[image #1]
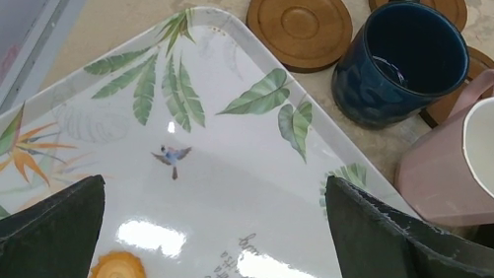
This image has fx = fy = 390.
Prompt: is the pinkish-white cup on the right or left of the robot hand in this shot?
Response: right

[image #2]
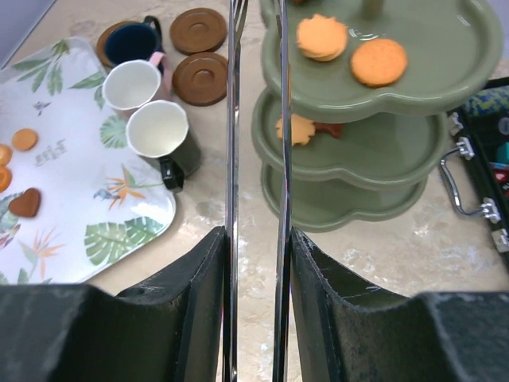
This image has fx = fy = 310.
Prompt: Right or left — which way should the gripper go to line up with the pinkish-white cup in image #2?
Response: left

